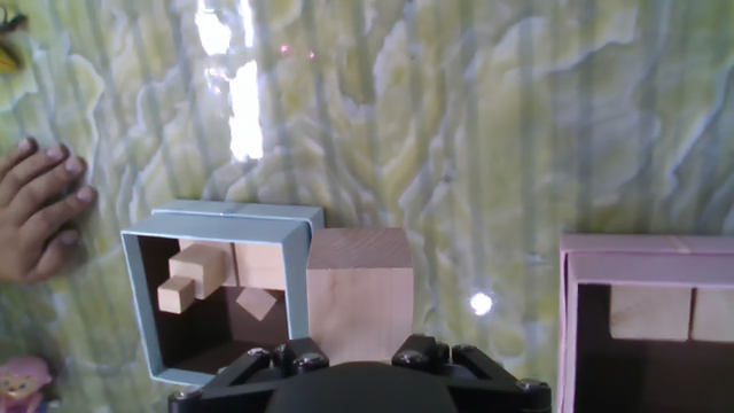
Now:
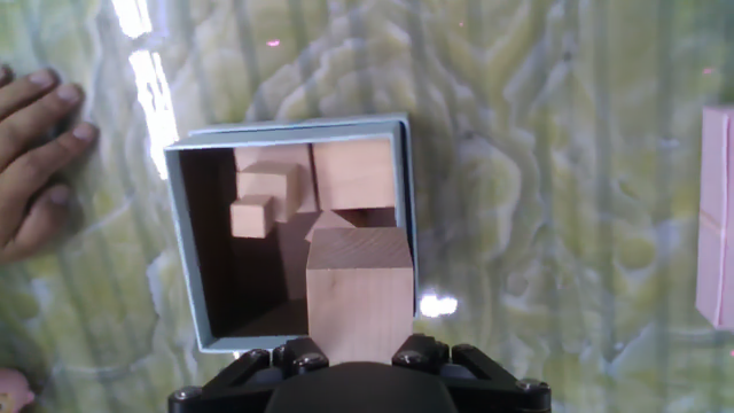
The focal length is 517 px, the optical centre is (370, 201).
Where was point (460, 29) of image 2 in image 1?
[362, 149]
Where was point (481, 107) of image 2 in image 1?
[380, 210]
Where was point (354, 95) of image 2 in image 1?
[283, 189]
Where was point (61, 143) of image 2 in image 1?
[67, 203]
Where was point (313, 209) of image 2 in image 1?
[234, 284]
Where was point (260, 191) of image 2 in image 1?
[185, 274]
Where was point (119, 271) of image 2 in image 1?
[113, 296]
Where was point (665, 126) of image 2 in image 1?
[530, 244]
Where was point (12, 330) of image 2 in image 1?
[38, 328]
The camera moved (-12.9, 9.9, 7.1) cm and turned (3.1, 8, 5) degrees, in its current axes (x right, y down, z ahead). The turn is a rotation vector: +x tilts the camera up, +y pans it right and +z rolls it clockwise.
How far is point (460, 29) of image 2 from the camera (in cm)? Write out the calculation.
Same point in image 1: (362, 149)
Lens distortion: small
Without the rotation = (362, 149) rotated by (-3.1, -8, -5) degrees = (286, 181)
Disparity in x = 286 − 460 = -174 px
Pixels from centre = 286 − 370 = -84 px
Depth = (focal length × move right − pixels from centre × move ahead) / disparity = (517 × (-12.9) − (-84) × 7.1) / (-174) = (-6669.3 − (-596.4)) / (-174) = -6072.9 / (-174) = 34.9 cm
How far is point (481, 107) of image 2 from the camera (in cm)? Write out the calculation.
Same point in image 1: (380, 210)
Lens distortion: small
Without the rotation = (380, 210) rotated by (-3.1, -8, -5) degrees = (310, 240)
Disparity in x = 310 − 481 = -171 px
Pixels from centre = 310 − 370 = -60 px
Depth = (focal length × move right − pixels from centre × move ahead) / disparity = (517 × (-12.9) − (-60) × 7.1) / (-171) = (-6669.3 − (-426)) / (-171) = -6243.3 / (-171) = 36.5 cm
